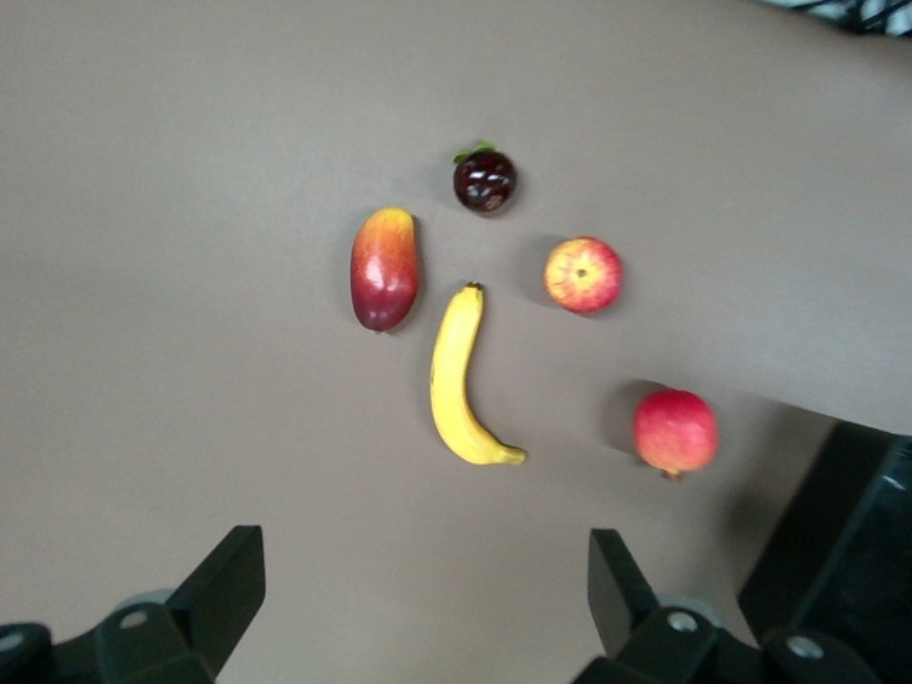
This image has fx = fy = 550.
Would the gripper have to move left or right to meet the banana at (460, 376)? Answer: I'd say right.
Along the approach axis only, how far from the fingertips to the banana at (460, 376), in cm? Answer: Approx. 39.0 cm.
